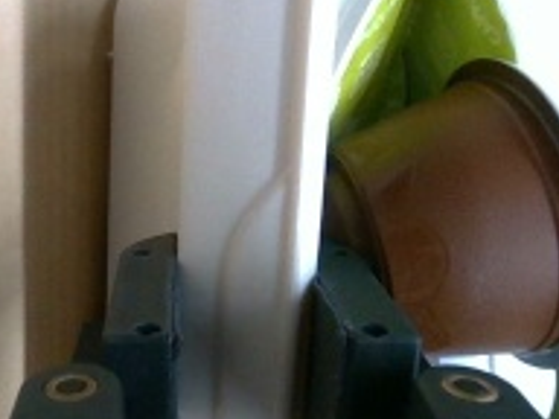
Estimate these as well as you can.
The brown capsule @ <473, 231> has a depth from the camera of 0.103 meters.
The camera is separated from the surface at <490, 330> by 0.105 meters.
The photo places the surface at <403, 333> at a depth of 0.077 meters.
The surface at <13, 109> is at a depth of 0.109 meters.
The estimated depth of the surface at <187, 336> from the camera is 0.089 meters.
